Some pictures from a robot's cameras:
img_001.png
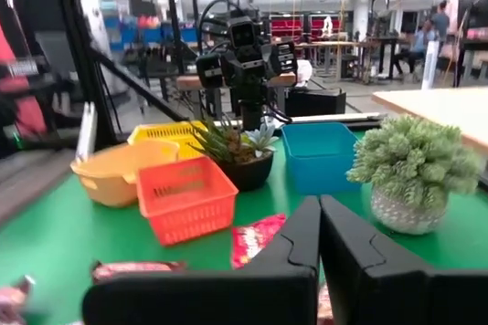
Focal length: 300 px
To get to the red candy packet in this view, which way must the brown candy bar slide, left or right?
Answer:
right
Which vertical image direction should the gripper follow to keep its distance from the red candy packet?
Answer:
up
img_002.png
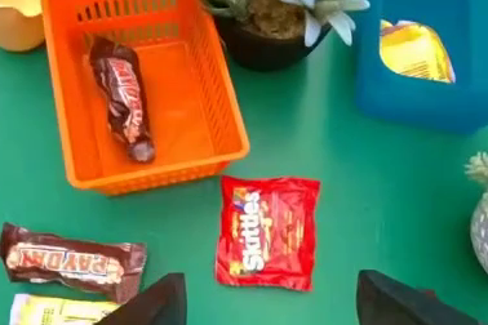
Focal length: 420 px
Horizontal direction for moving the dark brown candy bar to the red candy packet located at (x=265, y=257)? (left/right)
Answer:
right
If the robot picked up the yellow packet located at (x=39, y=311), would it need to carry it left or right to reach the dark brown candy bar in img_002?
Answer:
right
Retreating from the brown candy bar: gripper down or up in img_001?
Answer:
up
